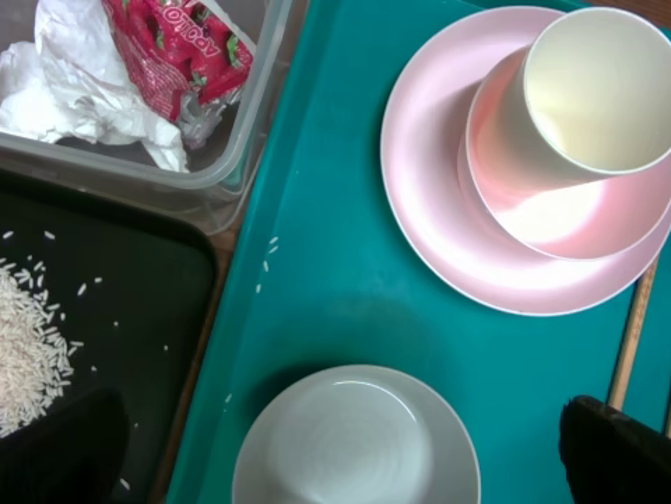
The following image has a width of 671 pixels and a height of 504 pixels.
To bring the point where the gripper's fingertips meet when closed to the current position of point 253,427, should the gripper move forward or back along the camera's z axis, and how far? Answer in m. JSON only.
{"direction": "forward", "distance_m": 0.139}

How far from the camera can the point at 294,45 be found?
0.891 feet

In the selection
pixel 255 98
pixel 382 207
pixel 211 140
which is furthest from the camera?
pixel 382 207

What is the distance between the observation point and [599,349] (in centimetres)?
27.8

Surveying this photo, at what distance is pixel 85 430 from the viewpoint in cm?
8.1

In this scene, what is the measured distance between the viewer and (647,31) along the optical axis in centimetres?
19.6

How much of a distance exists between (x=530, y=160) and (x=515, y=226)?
7.6 cm

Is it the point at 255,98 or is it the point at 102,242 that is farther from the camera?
the point at 102,242

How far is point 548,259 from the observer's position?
272 millimetres

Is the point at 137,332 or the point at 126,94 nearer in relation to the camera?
the point at 126,94

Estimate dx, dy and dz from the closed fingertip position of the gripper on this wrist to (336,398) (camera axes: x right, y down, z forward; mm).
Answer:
(-1, 50, 165)

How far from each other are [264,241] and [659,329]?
0.834ft

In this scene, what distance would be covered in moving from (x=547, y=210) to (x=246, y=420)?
0.219 m

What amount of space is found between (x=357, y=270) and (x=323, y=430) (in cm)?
9.4

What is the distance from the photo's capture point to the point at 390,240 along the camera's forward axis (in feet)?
0.902

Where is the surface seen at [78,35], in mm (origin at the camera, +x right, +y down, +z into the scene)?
(-131, -110, 233)

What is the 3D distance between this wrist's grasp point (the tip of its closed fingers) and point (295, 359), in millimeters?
174

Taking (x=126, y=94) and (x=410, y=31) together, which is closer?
(x=126, y=94)

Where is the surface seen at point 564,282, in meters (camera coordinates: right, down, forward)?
(0.138, 0.018, 0.269)

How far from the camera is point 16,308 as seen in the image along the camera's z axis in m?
0.257

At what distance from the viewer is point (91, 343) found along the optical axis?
0.851ft

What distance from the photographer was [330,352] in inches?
10.51

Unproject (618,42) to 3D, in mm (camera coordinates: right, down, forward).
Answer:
(127, -94, 199)

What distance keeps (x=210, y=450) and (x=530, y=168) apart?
0.227 m

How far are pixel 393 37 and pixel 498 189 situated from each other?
12.2 centimetres

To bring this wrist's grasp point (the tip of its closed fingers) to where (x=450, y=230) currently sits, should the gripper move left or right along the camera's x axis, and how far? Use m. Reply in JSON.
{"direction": "right", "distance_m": 0.065}

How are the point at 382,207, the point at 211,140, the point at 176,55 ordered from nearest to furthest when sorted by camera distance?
the point at 176,55 < the point at 211,140 < the point at 382,207
